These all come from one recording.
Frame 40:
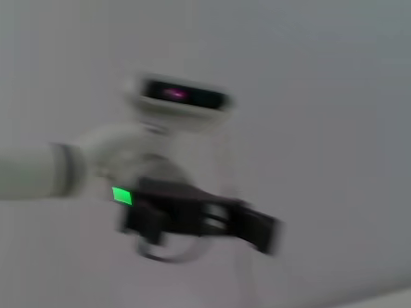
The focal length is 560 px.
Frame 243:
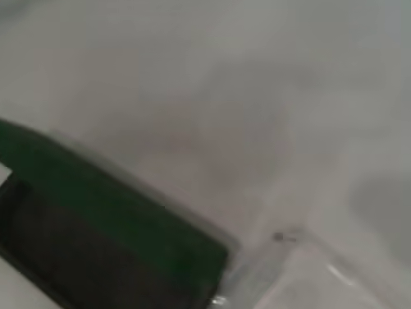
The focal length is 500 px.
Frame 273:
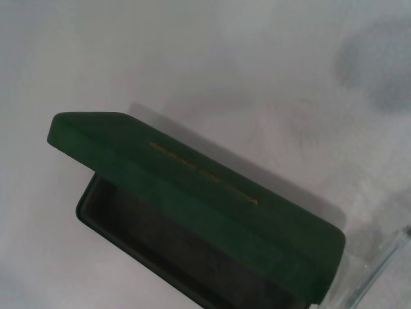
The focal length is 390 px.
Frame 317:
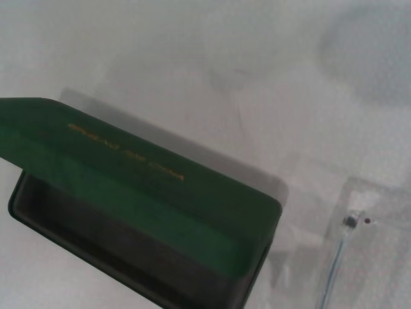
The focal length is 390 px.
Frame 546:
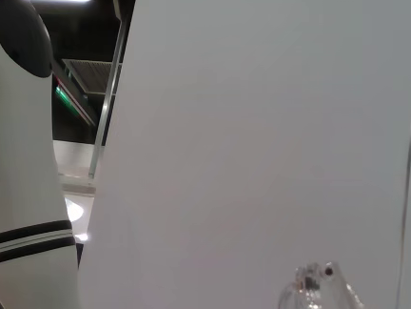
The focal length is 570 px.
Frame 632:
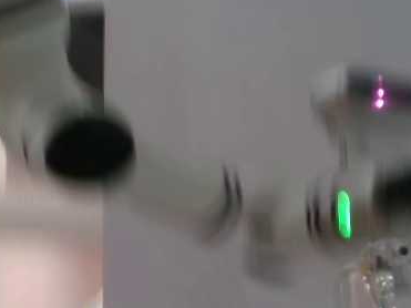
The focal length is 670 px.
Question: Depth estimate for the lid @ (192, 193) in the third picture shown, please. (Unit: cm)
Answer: 18.3

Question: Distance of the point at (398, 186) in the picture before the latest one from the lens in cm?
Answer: 72.1

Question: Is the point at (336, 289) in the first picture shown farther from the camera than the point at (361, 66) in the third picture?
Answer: Yes

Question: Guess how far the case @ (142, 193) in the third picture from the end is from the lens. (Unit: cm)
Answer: 16.0

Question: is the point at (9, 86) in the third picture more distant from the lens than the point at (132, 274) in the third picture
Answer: Yes

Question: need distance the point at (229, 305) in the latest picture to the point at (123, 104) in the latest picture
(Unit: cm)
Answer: 24.3

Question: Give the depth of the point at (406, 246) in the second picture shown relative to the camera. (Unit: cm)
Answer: 27.6

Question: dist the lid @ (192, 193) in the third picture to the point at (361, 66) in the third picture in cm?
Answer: 13.5

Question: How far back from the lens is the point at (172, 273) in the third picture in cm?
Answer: 24.8

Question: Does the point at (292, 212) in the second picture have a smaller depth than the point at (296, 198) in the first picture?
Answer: Yes

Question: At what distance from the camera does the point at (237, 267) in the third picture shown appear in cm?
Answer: 23.8

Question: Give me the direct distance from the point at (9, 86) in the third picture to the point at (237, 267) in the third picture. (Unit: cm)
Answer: 24.0

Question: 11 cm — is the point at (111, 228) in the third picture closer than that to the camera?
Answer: No

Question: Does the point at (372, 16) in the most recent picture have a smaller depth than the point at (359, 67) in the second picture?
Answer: No

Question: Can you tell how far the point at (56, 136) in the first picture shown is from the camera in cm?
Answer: 77.0

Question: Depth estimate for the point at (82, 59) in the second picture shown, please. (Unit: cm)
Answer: 39.9

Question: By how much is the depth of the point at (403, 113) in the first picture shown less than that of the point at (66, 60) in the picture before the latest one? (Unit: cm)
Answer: 279.6

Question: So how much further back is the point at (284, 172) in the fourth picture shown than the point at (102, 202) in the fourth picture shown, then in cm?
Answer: 5.3

